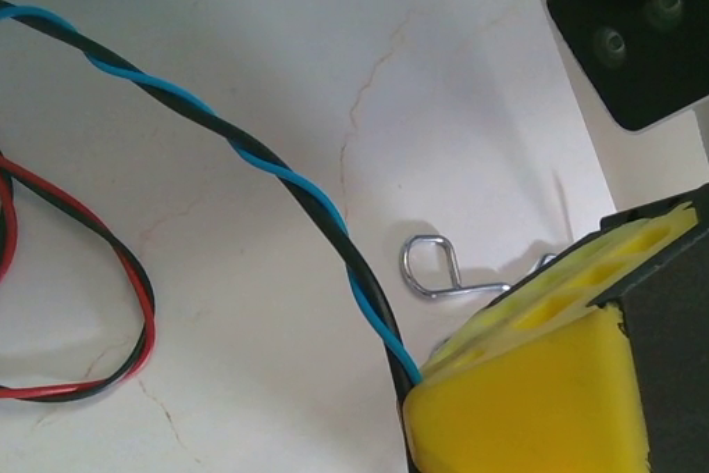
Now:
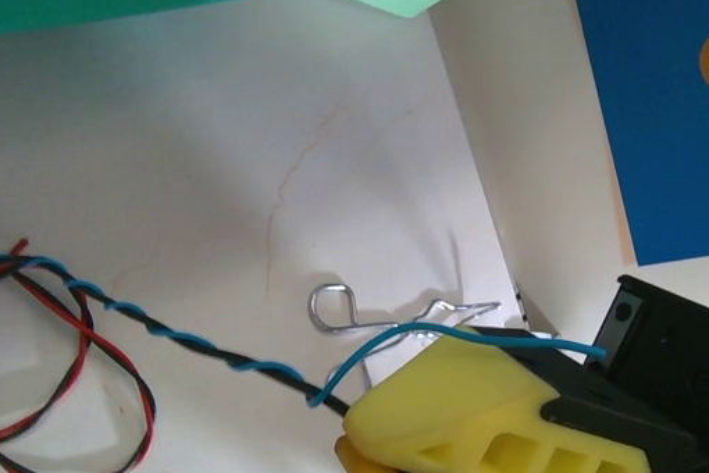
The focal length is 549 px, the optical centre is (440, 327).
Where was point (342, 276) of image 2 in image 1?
[437, 225]
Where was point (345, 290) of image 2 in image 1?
[442, 243]
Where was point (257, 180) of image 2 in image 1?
[322, 98]
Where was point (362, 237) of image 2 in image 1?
[455, 175]
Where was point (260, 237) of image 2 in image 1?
[332, 174]
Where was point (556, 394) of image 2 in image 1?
moved
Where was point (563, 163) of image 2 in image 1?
hidden
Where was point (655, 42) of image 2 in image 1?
out of view
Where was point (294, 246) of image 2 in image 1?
[375, 186]
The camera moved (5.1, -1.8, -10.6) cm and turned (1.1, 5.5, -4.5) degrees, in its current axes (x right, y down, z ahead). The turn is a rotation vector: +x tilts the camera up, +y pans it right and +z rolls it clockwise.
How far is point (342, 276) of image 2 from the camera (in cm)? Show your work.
Same point in image 1: (437, 225)
Lens distortion: small
Corrected for the turn = (437, 225) rotated by (-1.1, -5.5, 4.5) degrees = (392, 233)
Shift in x = 392 − 342 = 50 px
Pixels from centre = 392 − 440 = -48 px
Depth = (focal length × move right − pixels from centre × move ahead) / shift = (549 × 5.1 − (-48) × (-10.6)) / 50 = (2799.9 − 508.8) / 50 = 2291.1 / 50 = 45.8 cm
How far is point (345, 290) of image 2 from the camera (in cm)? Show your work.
Same point in image 1: (442, 243)
Lens distortion: small
Corrected for the turn = (442, 243) rotated by (-1.1, -5.5, 4.5) degrees = (395, 252)
Shift in x = 395 − 345 = 50 px
Pixels from centre = 395 − 440 = -45 px
Depth = (focal length × move right − pixels from centre × move ahead) / shift = (549 × 5.1 − (-45) × (-10.6)) / 50 = (2799.9 − 477) / 50 = 2322.9 / 50 = 46.5 cm
